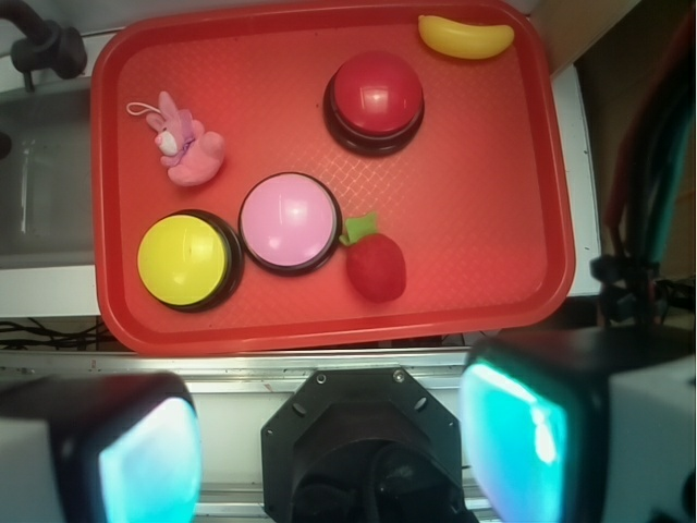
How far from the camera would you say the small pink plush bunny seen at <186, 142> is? That's 0.286 metres.
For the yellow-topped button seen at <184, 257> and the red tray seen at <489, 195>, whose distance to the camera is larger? The red tray is farther.
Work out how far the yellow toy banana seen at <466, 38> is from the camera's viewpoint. Close to 0.312 metres.
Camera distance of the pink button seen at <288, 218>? The pink button seen at <288, 218> sits about 0.280 metres away.
